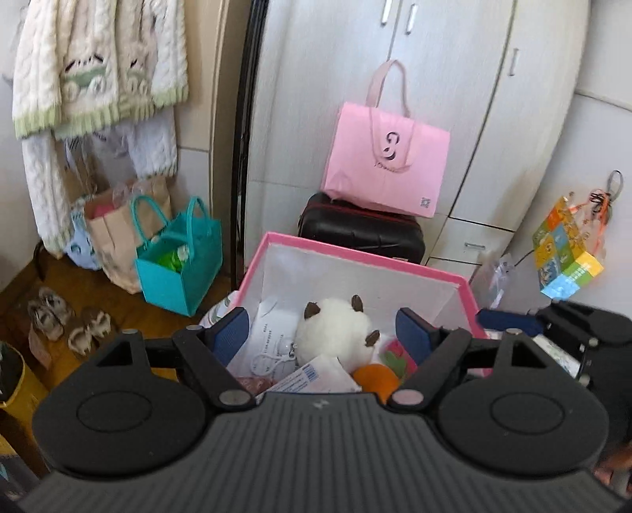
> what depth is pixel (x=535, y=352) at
From where the picture was taken, pixel (x=535, y=352) is about 6.7 cm away.
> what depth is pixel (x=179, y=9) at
From where the picture was taken, pixel (x=179, y=9) is about 57.1 cm away.
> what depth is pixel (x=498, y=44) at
From where the picture was taken, pixel (x=498, y=44) is about 60.3 cm away.
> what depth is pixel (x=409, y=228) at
From where the picture was taken, pixel (x=409, y=228) is about 80.0 cm away.
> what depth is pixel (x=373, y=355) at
From where the picture was taken, pixel (x=373, y=355) is about 24.4 cm away.
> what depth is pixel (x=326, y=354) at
From where the picture was taken, pixel (x=326, y=354) is about 23.0 cm away.
